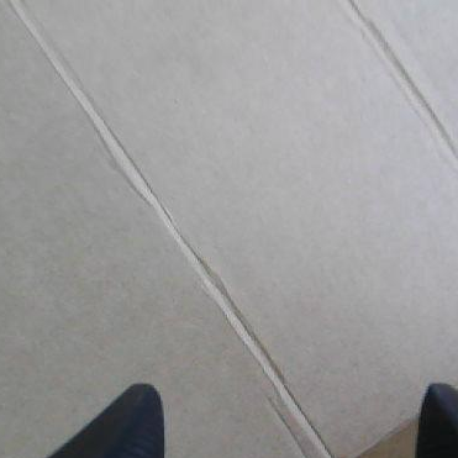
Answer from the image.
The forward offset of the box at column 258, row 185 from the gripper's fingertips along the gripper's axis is twelve centimetres.
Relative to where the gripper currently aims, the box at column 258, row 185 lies one centimetre to the left and two centimetres up.
